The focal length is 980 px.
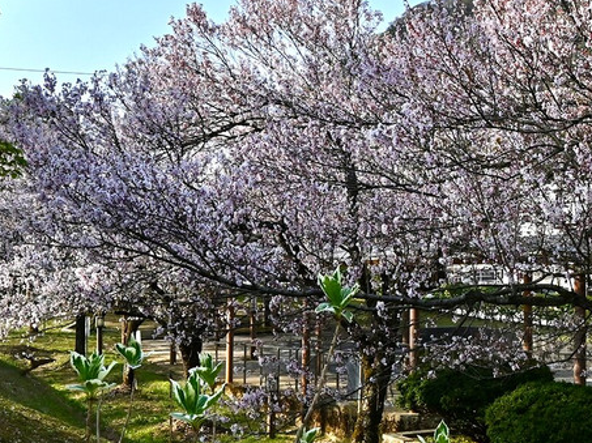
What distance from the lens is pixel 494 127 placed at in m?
6.94

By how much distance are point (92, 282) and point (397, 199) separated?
4081 mm

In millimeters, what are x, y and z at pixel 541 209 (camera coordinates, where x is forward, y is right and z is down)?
(8112, 2072, -89)

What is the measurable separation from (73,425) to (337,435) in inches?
152

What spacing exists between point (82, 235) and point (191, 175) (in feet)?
9.65

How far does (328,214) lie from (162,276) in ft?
8.54

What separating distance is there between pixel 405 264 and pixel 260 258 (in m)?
2.22

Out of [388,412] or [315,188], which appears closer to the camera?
[315,188]

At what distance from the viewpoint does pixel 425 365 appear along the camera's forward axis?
13.8m

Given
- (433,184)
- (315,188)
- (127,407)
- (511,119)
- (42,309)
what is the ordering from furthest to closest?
(127,407) > (42,309) > (315,188) > (433,184) > (511,119)

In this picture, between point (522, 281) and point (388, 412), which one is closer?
point (522, 281)

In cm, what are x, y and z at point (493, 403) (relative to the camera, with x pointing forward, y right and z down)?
(1326, 267, 244)

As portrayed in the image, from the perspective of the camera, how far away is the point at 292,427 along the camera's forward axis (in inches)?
669

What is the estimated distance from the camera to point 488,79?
7475 millimetres

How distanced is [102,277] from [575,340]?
21.7 ft

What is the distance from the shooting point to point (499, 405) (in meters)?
12.9

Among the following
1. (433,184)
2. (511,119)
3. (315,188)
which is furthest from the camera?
(315,188)

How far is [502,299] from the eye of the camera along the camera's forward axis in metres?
6.72

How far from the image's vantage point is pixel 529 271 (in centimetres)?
787

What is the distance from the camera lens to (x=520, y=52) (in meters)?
6.74

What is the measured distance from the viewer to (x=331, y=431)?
15.8m

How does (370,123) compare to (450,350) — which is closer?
(370,123)

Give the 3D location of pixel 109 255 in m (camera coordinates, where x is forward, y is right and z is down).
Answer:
(9.99, -1.78, 0.30)
